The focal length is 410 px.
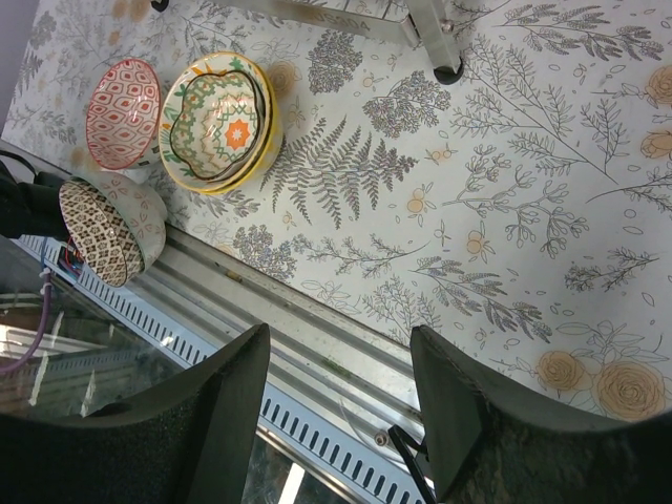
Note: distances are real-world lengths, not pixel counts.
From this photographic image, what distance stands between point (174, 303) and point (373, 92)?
0.299 m

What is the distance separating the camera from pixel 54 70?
58.9cm

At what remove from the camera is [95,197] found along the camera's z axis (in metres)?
0.379

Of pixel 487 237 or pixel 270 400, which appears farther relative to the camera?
pixel 270 400

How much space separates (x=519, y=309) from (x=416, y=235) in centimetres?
9.5

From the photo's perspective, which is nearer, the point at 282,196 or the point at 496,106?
the point at 496,106

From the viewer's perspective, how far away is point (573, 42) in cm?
29.2

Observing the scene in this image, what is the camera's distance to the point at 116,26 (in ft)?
1.740

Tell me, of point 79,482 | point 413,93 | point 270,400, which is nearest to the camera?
point 79,482

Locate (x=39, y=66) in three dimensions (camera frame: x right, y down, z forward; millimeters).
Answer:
(-449, -284, 607)

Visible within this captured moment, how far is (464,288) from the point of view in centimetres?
31.5

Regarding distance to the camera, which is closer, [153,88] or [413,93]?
[413,93]

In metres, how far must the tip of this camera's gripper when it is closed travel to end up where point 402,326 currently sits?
0.196

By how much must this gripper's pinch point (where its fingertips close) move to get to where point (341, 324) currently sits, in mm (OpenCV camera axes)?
(3, 41, 209)

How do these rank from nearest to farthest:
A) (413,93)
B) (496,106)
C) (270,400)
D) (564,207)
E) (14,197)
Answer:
(564,207), (496,106), (413,93), (270,400), (14,197)

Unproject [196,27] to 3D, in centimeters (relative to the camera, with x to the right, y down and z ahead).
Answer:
(-16.2, -26.1, 46.3)

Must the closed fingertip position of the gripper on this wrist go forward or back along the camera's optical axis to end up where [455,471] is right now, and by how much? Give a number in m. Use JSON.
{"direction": "back", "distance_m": 0.060}

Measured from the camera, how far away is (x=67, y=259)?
1.770ft

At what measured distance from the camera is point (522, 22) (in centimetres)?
30.9

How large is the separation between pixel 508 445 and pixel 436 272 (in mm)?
270

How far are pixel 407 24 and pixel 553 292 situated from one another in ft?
0.678

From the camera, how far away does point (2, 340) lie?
608mm

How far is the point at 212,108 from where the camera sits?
0.390m

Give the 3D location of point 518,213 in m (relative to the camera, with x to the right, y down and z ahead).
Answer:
(0.132, -0.032, 0.301)

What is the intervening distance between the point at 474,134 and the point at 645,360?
0.640ft

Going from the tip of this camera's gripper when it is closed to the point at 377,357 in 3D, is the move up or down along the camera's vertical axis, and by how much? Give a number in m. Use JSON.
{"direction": "down", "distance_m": 0.065}

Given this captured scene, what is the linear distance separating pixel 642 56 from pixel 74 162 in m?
0.628
